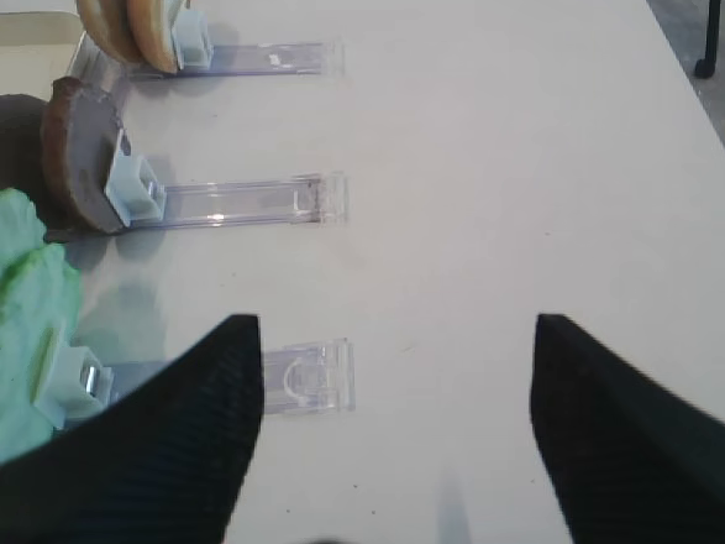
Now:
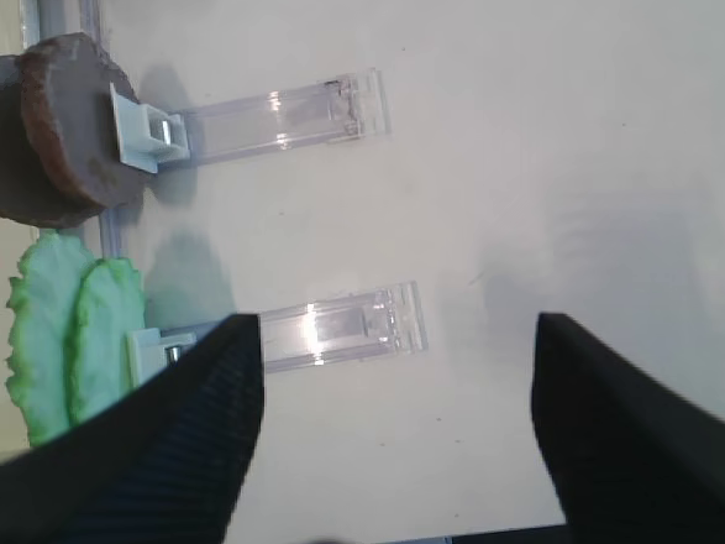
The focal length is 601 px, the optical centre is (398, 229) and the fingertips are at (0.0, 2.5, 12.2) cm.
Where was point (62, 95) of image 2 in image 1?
[81, 114]
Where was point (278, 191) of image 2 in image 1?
[236, 256]
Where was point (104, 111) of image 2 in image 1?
[105, 151]
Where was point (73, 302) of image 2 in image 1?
[20, 256]
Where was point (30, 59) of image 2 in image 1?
[69, 79]
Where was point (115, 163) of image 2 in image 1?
[99, 190]
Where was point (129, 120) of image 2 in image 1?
[123, 166]
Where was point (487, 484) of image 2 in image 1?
out of view
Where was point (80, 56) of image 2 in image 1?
[103, 104]
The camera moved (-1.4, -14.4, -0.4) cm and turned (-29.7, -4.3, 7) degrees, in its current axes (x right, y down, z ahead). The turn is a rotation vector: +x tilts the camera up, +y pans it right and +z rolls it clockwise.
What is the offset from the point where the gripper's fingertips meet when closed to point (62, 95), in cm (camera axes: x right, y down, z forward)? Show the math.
Match in image 1: (81, 114)
Lens distortion: small
Corrected for the turn = (81, 114) rotated by (29.7, 4.3, -7) degrees = (29, -216)
Shift in y = -216 - 95 = -311 px
Pixels from centre = -216 - 229 = -445 px
Depth = (focal length * move down - pixels from centre * move ahead) / shift = (601 * (-14.4) - (-445) * (-0.4)) / (-311) = (-8654.4 - 178) / (-311) = -8832.4 / (-311) = 28.4 cm
Right of the camera: about -15.7 cm
Down from the camera: about -6.3 cm
Offset = (right, down, depth) - fingertips = (-15.7, -6.3, 28.4) - (0.0, 2.5, 12.2) = (-15.7, -8.8, 16.2) cm
Between the fingers? no
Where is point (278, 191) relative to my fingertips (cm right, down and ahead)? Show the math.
Match in image 1: (236, 256)
Lens distortion: small
Corrected for the turn = (236, 256) rotated by (29.7, 4.3, -7) degrees = (253, -55)
Shift in y = -55 - 191 = -246 px
Pixels from centre = -55 - 229 = -284 px
Depth = (focal length * move down - pixels from centre * move ahead) / shift = (601 * (-14.4) - (-284) * (-0.4)) / (-246) = (-8654.4 - 113.6) / (-246) = -8768 / (-246) = 35.6 cm
Right of the camera = (x - centre x) * depth / focal length = (278 - 398) * 35.6 / 601 = -7.1 cm
Down from the camera = (y - centre y) * depth / focal length = (191 - 229) * 35.6 / 601 = -2.3 cm
Offset = (right, down, depth) - fingertips = (-7.1, -2.3, 35.6) - (0.0, 2.5, 12.2) = (-7.1, -4.8, 23.4) cm
Between the fingers? no
